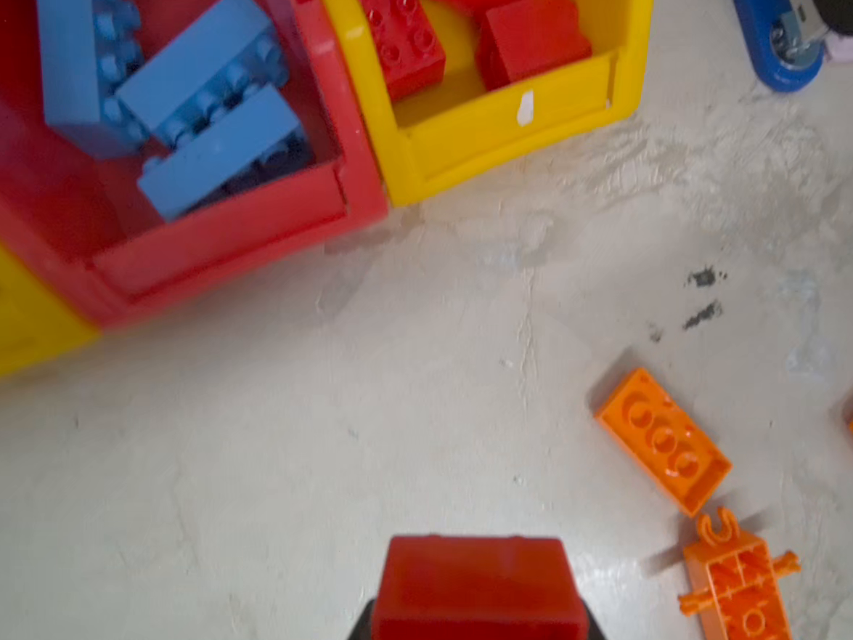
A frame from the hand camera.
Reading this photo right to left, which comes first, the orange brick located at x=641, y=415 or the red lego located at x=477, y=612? The orange brick
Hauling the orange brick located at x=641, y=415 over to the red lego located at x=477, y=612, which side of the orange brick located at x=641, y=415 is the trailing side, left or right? Right
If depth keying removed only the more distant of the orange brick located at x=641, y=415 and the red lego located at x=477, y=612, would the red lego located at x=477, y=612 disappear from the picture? No
